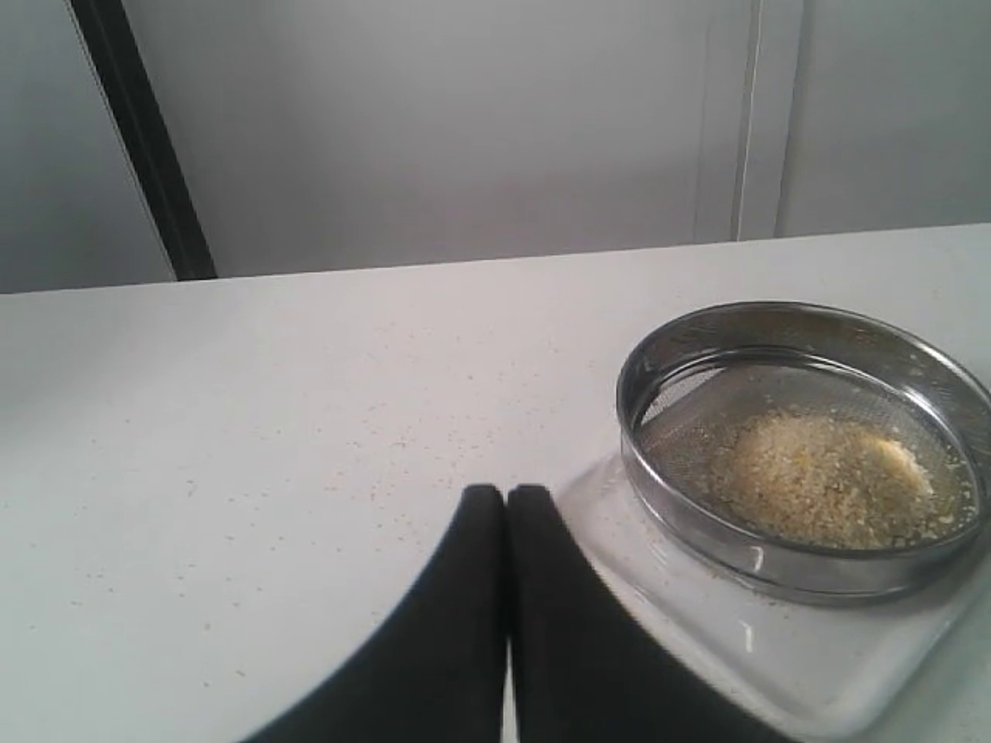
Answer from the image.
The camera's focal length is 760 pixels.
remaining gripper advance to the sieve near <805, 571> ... 20 cm
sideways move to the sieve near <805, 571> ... 15 cm to the right
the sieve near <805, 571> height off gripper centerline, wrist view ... 16 cm down
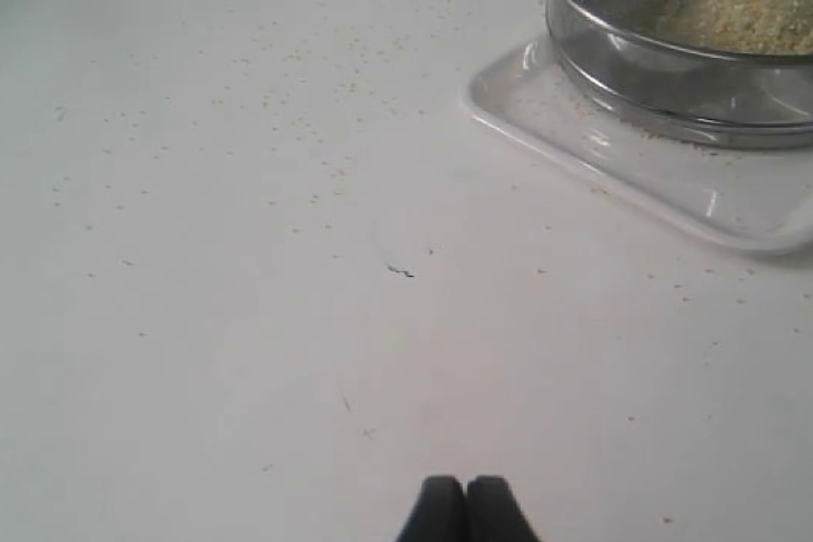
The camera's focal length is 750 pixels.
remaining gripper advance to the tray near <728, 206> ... 21 cm
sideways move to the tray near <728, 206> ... 11 cm to the right
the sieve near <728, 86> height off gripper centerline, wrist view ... 6 cm up
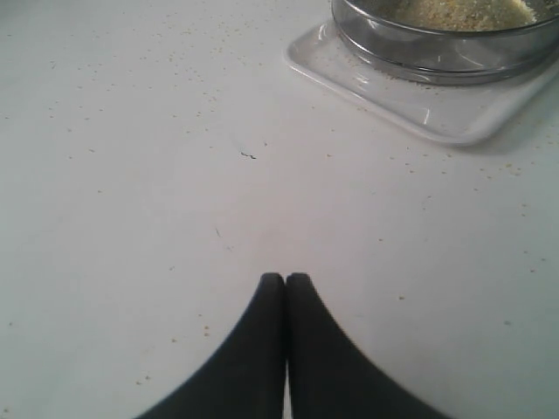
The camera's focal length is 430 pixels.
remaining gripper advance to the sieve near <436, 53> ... 23 cm
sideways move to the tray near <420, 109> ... 10 cm to the right
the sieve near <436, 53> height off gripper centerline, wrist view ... 5 cm up
